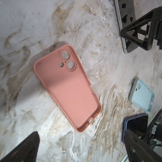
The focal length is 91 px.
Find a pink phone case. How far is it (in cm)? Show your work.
Pixel: (68, 89)
Edge pixels: (49, 53), (92, 121)
Size in the image = √((92 − 49)² + (121 − 53)²) = 80 px
Physical size ≈ 15.7 cm
Distance = focal length × physical size ÷ size in the image = 91 × 15.7 ÷ 80 = 17.9 cm
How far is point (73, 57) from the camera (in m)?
0.17
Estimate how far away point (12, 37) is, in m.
0.12
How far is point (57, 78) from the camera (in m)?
0.16
